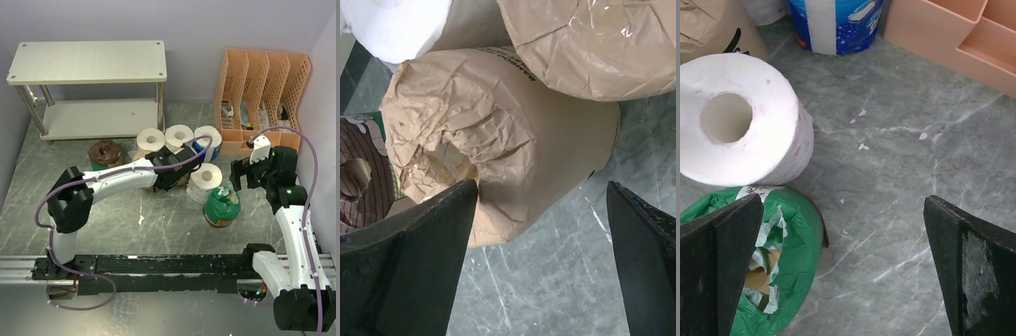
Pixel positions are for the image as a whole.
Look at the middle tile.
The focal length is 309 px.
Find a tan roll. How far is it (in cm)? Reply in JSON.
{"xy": [499, 147], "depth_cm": 12.4}
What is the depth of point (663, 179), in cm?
22.1
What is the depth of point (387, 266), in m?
0.07
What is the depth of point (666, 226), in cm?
9.0
